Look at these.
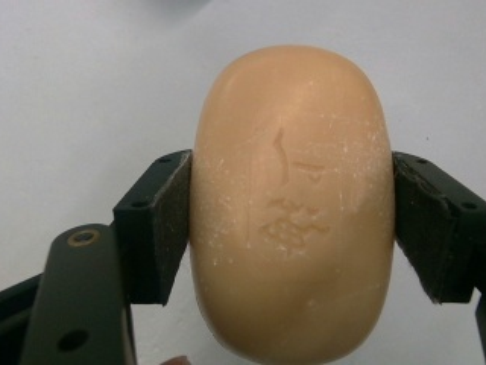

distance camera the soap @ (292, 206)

about 3.3 inches

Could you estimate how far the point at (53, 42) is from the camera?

about 8.7 inches

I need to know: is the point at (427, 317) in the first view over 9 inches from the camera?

no

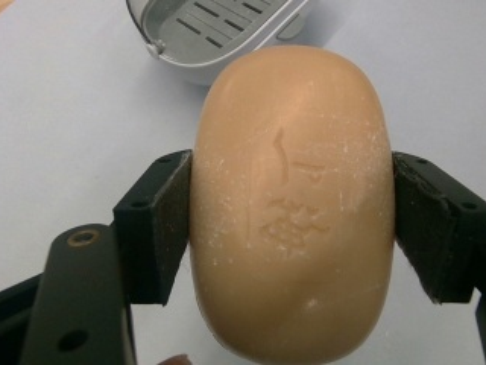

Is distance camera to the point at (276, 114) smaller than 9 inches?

yes

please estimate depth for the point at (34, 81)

about 10.0 inches

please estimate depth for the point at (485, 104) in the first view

about 7.4 inches

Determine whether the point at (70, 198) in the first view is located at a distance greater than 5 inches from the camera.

yes

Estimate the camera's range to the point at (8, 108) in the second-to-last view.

about 8.4 inches

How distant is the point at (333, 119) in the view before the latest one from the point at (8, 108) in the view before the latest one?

about 8.3 inches

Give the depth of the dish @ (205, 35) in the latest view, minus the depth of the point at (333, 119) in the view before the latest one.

4.6 inches

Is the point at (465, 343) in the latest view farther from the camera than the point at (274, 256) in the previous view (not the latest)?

yes

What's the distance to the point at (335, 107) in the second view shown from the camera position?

about 3.6 inches

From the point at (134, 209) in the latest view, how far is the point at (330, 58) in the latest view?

about 2.9 inches

